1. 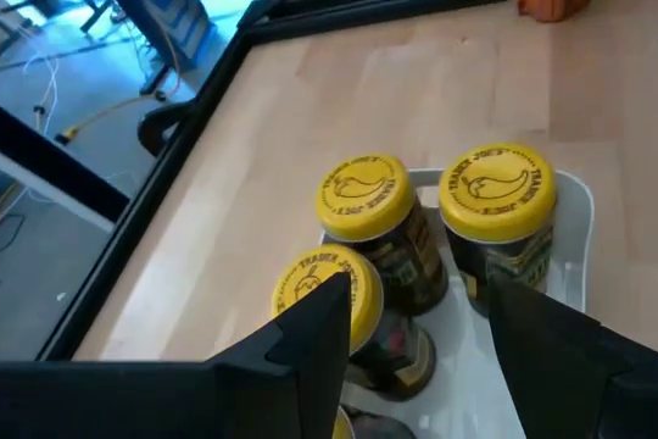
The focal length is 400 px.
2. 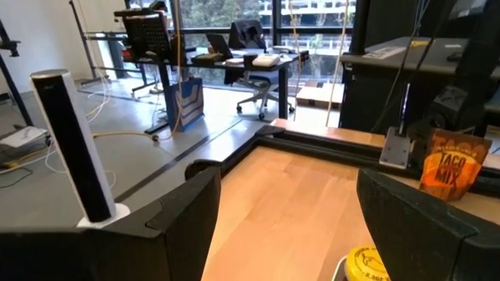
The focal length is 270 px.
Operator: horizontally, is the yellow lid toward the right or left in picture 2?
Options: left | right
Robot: right
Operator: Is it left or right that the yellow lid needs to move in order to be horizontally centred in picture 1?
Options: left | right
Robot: left
